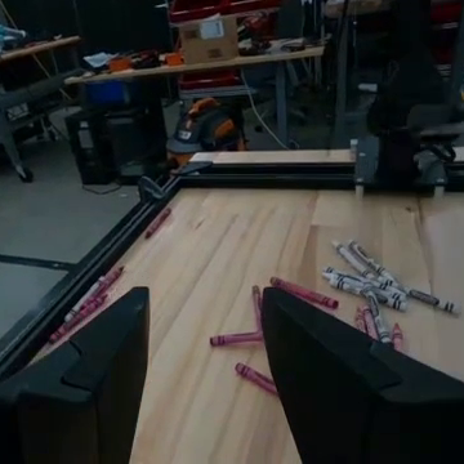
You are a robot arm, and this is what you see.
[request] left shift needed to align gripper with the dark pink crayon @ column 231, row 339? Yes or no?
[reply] no
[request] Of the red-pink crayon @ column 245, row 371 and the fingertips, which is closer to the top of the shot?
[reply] The fingertips are closer to the top edge than the red-pink crayon @ column 245, row 371.
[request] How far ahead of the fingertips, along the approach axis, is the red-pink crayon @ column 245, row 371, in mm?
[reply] About 220 mm.
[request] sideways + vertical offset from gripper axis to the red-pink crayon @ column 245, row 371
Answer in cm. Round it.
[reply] In the gripper's own frame, pointing the fingers straight at the red-pink crayon @ column 245, row 371 calls for a shift of 5 cm right and 19 cm down.
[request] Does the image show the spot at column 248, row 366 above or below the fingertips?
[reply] The spot at column 248, row 366 appears below the fingertips in the image.
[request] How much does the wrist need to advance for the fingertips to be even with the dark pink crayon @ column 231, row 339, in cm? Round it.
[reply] 26 cm or so.
